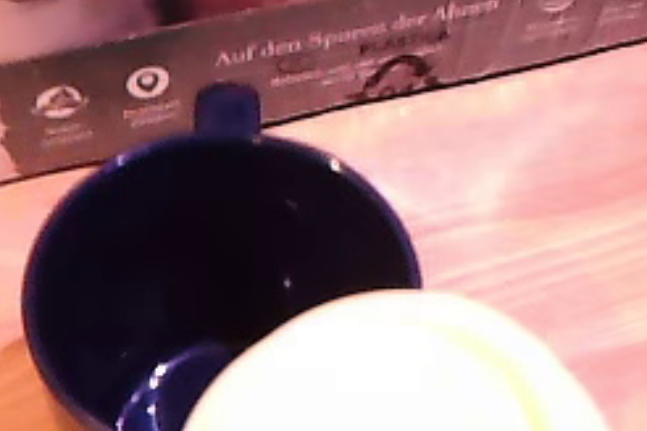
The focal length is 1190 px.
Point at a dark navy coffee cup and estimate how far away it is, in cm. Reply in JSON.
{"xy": [216, 229], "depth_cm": 28.7}
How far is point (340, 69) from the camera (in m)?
0.374
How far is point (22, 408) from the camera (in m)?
0.329
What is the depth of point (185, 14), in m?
0.339
